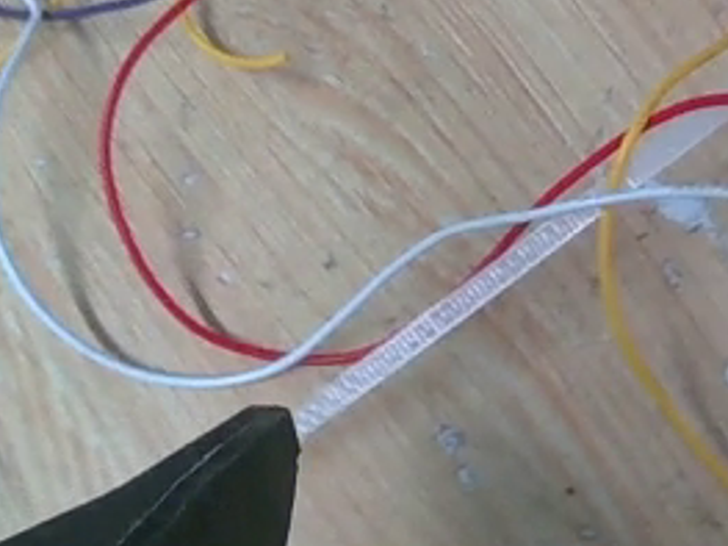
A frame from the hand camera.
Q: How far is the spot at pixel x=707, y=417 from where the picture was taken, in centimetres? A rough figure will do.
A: Approximately 19 centimetres
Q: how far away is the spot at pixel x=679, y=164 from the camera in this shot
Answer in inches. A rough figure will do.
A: Approximately 8 inches
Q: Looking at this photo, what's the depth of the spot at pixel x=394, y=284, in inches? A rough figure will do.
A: Approximately 8 inches
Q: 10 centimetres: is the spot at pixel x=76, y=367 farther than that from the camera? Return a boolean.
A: True
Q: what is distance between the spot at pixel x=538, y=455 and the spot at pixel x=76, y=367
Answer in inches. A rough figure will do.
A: Approximately 3 inches
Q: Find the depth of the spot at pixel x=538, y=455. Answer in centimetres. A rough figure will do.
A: Approximately 19 centimetres
